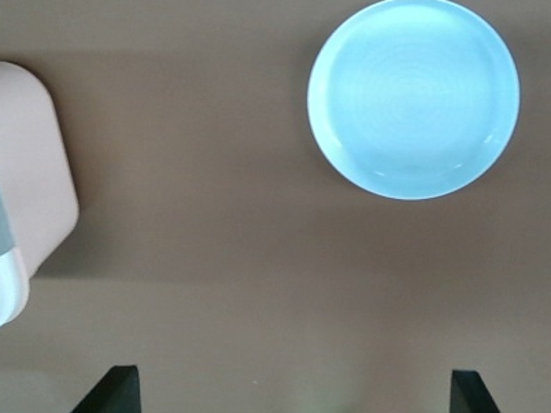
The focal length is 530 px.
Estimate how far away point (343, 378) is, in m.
0.64
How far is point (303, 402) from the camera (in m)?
0.66
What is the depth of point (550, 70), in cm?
46.1
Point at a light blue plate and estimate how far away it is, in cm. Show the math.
Position in the image: (415, 93)
Edges: (309, 98), (518, 98)
Size in pixels = 518 - 309 = 209 px
Physical size: about 18.5 cm
Depth = focal length * physical size / size in pixels = 530 * 18.5 / 209 = 46.9 cm
